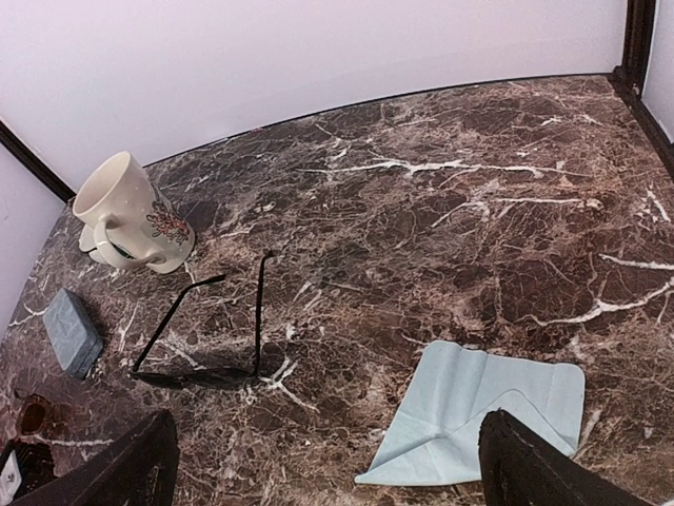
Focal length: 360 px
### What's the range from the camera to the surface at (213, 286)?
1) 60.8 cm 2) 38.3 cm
2

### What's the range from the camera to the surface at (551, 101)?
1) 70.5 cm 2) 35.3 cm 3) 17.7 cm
2

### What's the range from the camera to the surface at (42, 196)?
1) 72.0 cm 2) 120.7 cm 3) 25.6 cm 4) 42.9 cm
1

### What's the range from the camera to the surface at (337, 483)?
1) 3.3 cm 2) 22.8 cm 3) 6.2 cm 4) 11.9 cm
2

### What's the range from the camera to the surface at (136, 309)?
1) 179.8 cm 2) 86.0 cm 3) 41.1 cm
3

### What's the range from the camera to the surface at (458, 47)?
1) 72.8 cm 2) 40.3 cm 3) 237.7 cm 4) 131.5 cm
2

